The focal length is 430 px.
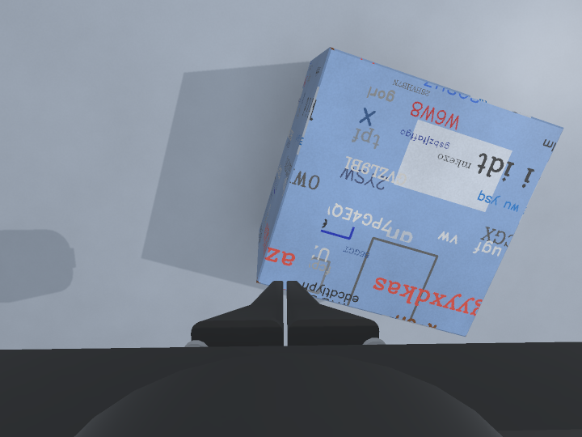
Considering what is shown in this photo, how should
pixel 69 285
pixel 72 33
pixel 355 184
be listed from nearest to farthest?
1. pixel 355 184
2. pixel 72 33
3. pixel 69 285

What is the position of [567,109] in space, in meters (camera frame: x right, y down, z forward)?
(0.172, -0.068, 0.266)

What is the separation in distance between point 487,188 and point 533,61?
0.12 meters

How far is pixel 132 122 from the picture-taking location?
0.832ft

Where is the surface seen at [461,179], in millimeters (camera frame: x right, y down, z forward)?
(76, -18, 190)

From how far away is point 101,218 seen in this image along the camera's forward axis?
0.27 m

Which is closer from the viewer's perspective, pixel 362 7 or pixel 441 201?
pixel 441 201

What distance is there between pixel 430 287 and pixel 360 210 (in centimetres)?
5.3

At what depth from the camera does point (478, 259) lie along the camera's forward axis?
202 millimetres

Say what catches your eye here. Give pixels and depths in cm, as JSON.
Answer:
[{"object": "box", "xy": [398, 193], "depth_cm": 19.0}]

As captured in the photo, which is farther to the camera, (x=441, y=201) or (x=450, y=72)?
(x=450, y=72)

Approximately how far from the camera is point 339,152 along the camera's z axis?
0.18 meters

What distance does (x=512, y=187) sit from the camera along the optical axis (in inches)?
7.58

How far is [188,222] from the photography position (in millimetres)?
273

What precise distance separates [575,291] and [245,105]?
0.26m

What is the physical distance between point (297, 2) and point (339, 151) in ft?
0.36

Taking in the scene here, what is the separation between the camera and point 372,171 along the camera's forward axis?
187 millimetres

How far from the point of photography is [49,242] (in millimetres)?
271
